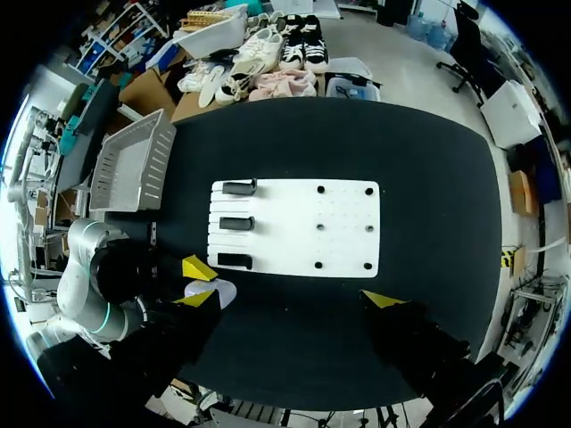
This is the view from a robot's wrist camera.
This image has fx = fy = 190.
**Question:** At what distance from the camera does the point at (380, 215) appear?
[A] 183 mm
[B] 734 mm
[C] 462 mm
[D] 291 mm
**Answer:** [D]

**Question:** Which is further into the scene, the point at (451, 249) or the point at (175, 278)?
[A] the point at (175, 278)
[B] the point at (451, 249)
**Answer:** [B]

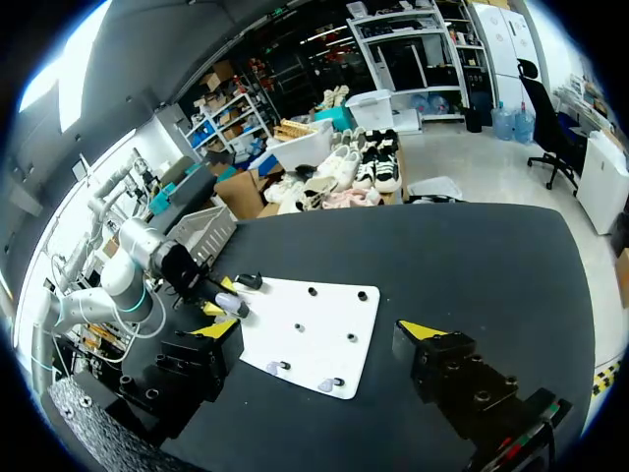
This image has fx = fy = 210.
**Question:** At what distance from the camera does the point at (264, 206) appear?
[A] 8247 mm
[B] 1683 mm
[C] 4856 mm
[D] 2859 mm
**Answer:** [B]

**Question:** Which is further into the scene, the point at (370, 211) or the point at (486, 226)?
[A] the point at (486, 226)
[B] the point at (370, 211)
**Answer:** [B]

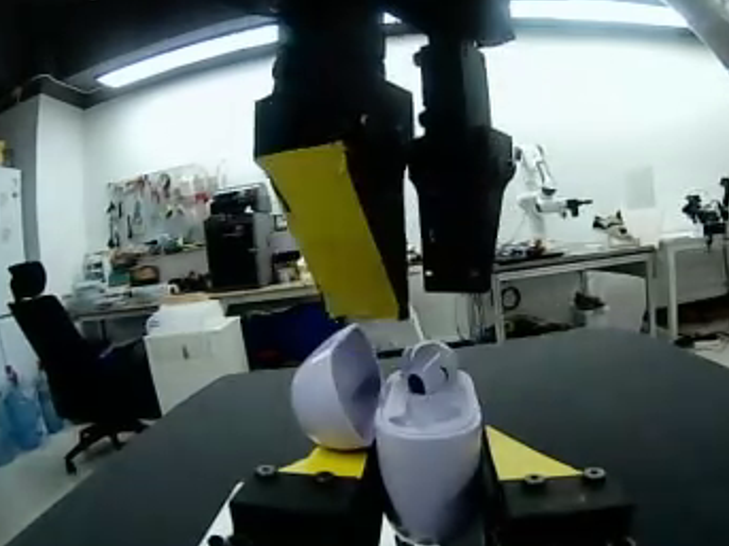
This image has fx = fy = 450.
**Question:** At what distance from the camera does the point at (489, 408) appear?
[A] 442 mm
[B] 205 mm
**Answer:** [A]

**Question:** Which is further into the scene, the point at (532, 160) or the point at (198, 440)?
[A] the point at (532, 160)
[B] the point at (198, 440)
**Answer:** [A]

